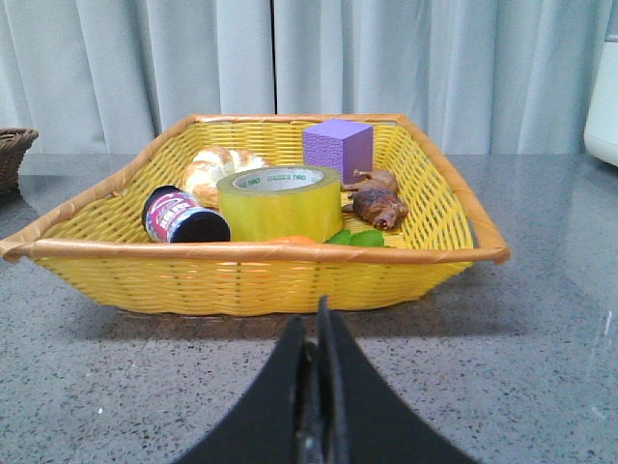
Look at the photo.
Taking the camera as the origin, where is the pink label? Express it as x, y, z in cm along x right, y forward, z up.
-8.9, 34.6, 0.2
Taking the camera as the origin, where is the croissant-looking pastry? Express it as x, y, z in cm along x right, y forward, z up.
-9.5, 49.6, 5.4
